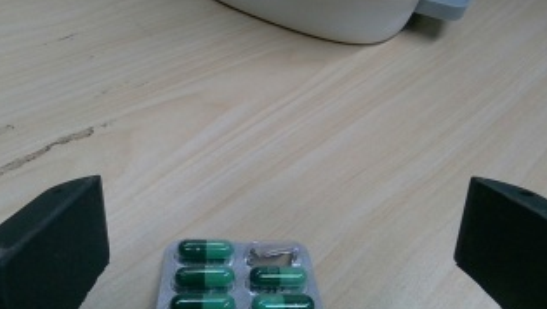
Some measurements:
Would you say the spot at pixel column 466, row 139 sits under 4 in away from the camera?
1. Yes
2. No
2. No
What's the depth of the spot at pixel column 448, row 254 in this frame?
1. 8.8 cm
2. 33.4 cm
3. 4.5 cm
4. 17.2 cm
4. 17.2 cm
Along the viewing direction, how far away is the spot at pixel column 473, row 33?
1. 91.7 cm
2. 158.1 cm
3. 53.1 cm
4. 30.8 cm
4. 30.8 cm
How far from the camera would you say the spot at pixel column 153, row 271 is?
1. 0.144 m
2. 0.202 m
1. 0.144 m
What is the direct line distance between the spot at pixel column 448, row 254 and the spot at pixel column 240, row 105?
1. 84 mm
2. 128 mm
2. 128 mm
